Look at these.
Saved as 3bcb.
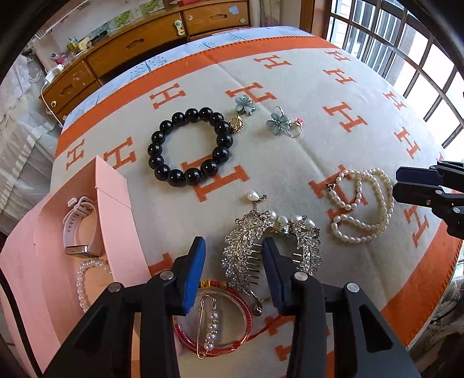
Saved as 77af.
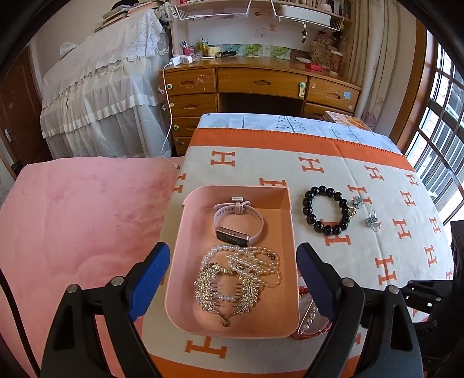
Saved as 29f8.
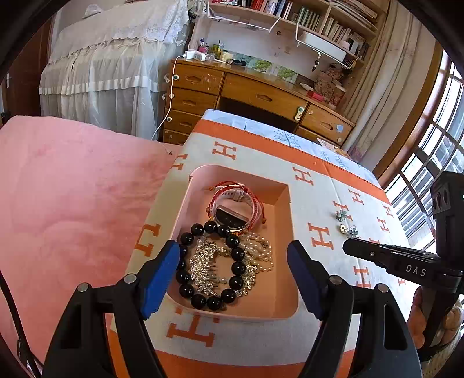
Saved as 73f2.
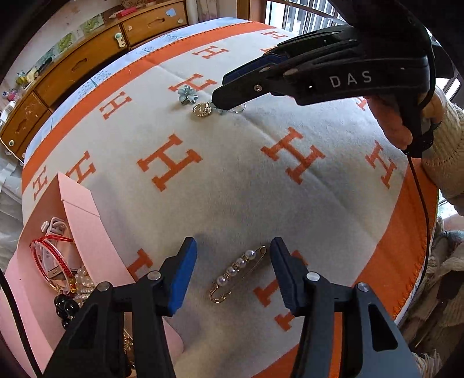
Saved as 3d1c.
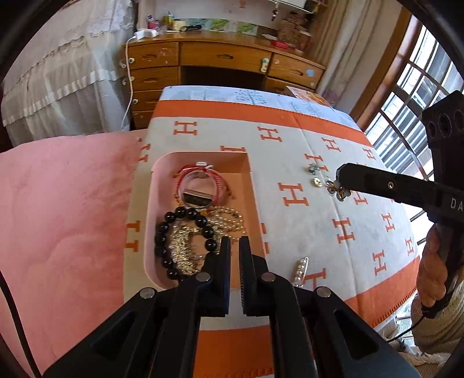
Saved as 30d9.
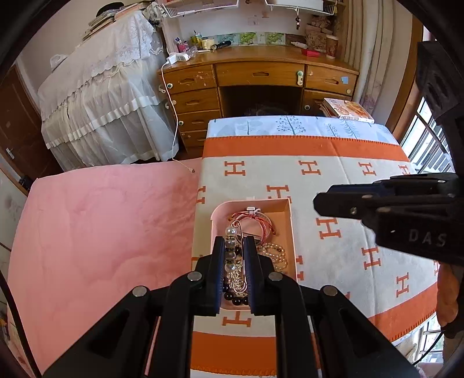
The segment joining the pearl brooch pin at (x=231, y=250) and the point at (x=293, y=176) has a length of 11.7 inches.
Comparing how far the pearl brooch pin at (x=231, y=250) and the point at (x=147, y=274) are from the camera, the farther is the point at (x=147, y=274).
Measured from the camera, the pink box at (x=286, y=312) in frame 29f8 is 5.6 inches away.
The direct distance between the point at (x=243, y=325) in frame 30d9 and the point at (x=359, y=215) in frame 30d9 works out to 9.8 inches.
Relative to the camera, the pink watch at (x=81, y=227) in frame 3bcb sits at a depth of 5.8 inches.
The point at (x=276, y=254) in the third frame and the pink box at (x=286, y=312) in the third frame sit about 3.3 inches from each other.
